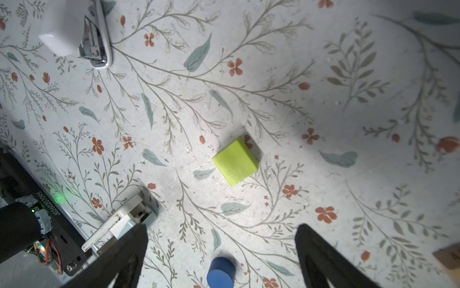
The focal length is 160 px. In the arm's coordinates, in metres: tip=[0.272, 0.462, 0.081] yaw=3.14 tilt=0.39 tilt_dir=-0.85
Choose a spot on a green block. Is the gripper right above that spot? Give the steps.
Green block: pixel (235, 161)
Spot straight below the gripper: (238, 182)
Error right in the image: about 0.000 m
Error up in the image: about 0.025 m
Image right, in the arm's axes = (cos(yaw), sin(yaw)) = (cos(3.14), sin(3.14)) = (-1.000, 0.002)
Image up, in the arm's axes = (-sin(yaw), cos(yaw)) = (-0.002, -1.000)
Move = error right * image right + error up * image up = 0.000 * (-1.000, 0.002) + 0.025 * (-0.002, -1.000) = (0.000, -0.025) m
Goal = tip + move = (0.272, 0.462) + (0.000, -0.025) = (0.272, 0.437) m
Distance to move = sqrt(0.000^2 + (-0.025)^2) = 0.025 m
Lined up (within 0.02 m)? 0.025 >= 0.02, so no
